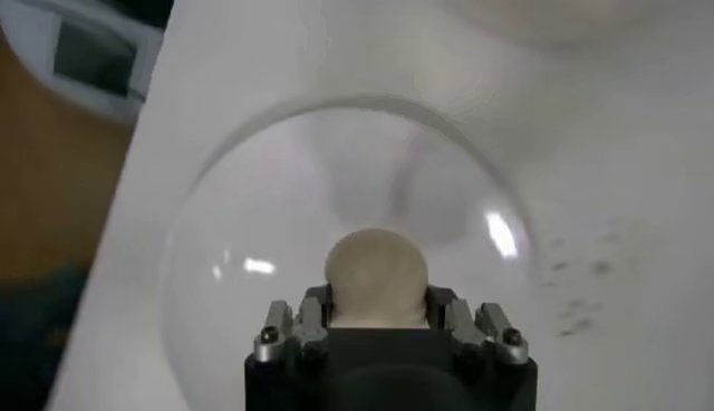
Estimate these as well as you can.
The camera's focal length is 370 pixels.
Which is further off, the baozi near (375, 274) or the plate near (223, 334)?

My answer is the plate.

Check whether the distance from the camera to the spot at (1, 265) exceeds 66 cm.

Yes

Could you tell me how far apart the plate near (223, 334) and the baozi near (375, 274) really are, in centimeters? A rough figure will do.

Around 19 cm, point to point.

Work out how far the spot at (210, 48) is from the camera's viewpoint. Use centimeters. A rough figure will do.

Estimated at 33 cm.

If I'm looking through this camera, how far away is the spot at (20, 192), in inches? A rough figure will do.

Roughly 41 in from the viewpoint.

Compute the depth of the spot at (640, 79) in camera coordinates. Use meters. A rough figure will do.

0.35 m from the camera.

